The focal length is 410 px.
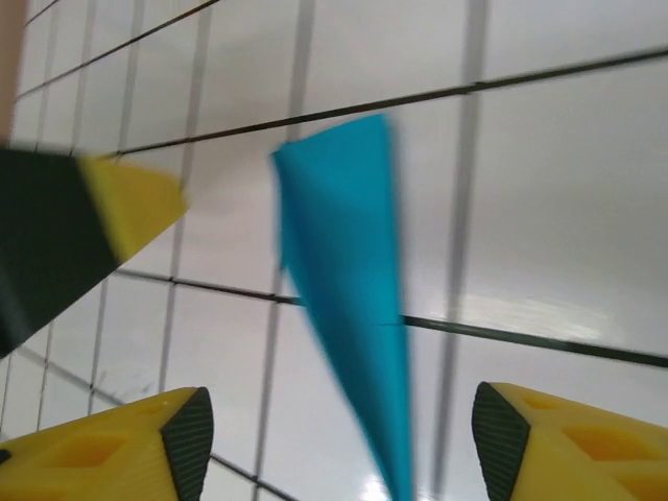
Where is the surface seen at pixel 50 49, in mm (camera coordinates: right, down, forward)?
(-332, -241, 478)

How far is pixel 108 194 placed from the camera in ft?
0.433

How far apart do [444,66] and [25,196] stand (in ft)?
0.541

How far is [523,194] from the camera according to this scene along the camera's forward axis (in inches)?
6.16

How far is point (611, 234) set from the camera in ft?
0.455

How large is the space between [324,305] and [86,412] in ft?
0.892

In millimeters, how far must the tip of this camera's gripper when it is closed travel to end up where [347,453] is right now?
115

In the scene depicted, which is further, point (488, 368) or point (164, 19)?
point (164, 19)

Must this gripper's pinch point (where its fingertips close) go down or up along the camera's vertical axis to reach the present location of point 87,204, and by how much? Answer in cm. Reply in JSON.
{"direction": "up", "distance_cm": 5.0}

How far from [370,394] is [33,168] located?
0.492ft

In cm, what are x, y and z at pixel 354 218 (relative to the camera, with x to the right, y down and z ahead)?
(1.0, -1.7, 19.9)

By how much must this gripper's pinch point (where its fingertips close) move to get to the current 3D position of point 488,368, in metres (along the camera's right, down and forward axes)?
(0.058, 0.010, 0.065)

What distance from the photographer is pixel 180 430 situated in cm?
7.8

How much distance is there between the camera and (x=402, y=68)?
0.193 m

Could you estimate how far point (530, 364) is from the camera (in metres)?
0.150

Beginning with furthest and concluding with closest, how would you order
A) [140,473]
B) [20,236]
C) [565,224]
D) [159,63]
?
[159,63], [565,224], [20,236], [140,473]

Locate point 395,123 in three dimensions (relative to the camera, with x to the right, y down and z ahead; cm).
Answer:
(2.9, -6.1, 19.3)

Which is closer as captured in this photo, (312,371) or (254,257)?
(312,371)

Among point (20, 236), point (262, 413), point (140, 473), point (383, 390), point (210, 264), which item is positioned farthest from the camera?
point (210, 264)

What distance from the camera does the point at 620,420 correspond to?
0.070 m

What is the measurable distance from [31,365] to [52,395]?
6.3 cm

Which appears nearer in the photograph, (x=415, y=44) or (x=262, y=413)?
(x=415, y=44)

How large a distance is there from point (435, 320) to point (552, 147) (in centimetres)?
8.0

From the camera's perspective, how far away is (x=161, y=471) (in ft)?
0.229

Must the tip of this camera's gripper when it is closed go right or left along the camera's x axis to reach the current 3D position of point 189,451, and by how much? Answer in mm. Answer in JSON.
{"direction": "left", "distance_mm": 31}

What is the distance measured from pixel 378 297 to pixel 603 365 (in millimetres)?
88

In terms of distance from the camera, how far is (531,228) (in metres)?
0.154
